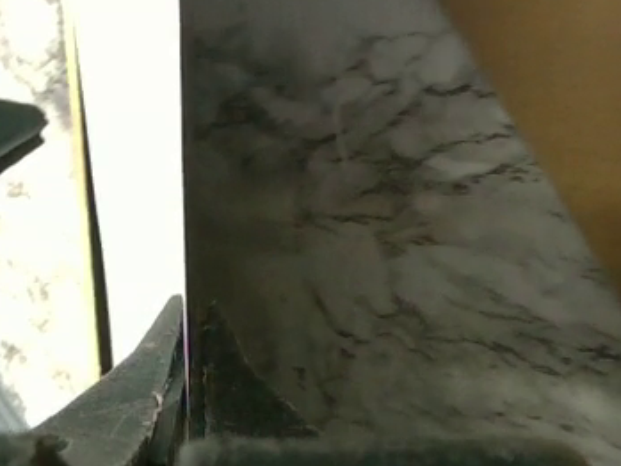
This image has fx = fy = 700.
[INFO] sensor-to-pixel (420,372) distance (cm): 21.8
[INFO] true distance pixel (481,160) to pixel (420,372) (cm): 6.9
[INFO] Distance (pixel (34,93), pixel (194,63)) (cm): 23.0
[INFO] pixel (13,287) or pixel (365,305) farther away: pixel (13,287)
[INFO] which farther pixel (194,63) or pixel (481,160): pixel (194,63)
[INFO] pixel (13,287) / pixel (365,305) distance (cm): 45.6
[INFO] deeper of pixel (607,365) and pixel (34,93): pixel (34,93)
